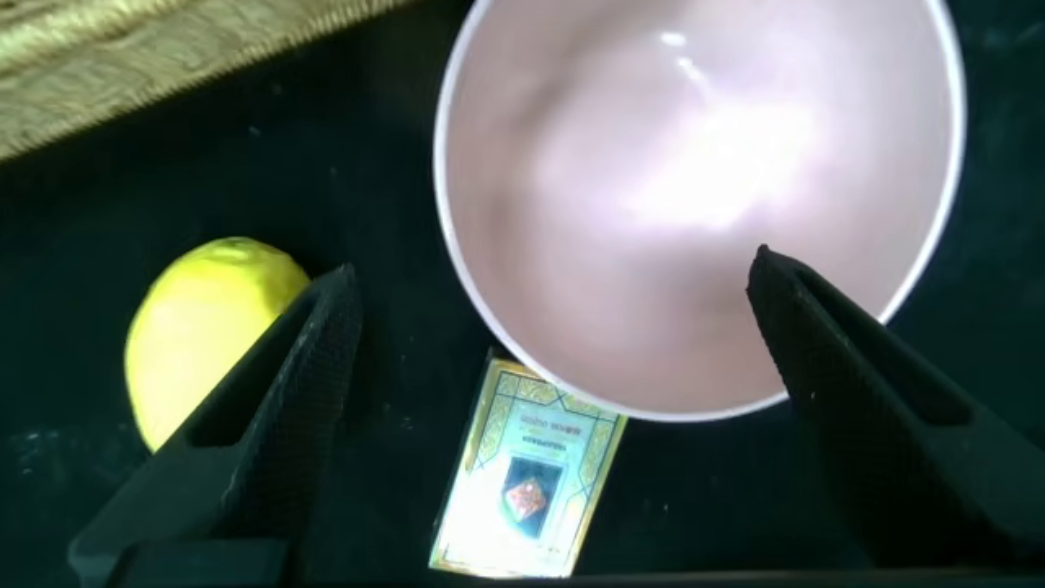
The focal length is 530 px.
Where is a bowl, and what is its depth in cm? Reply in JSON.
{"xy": [673, 131], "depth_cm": 20.0}
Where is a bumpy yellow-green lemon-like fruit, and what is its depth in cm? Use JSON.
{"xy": [231, 285], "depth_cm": 16.0}
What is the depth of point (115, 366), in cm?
20.5
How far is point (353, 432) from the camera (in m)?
0.219
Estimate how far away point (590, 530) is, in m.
0.237
